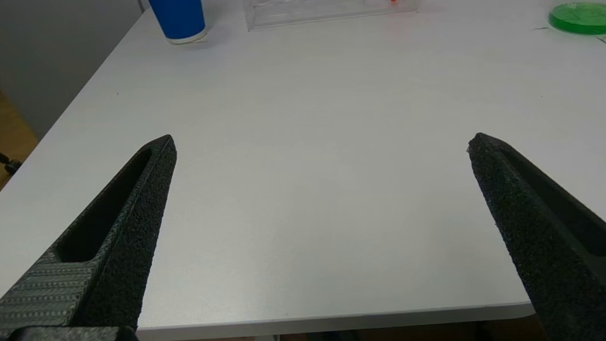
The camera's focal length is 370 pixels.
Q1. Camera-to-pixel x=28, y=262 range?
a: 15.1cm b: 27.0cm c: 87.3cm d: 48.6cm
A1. b

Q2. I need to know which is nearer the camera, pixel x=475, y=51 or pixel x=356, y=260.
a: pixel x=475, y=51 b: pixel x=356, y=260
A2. b

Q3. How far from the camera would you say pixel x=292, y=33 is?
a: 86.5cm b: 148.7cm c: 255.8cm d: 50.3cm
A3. d

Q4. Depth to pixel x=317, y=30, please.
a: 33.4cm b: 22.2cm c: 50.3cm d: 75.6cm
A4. c

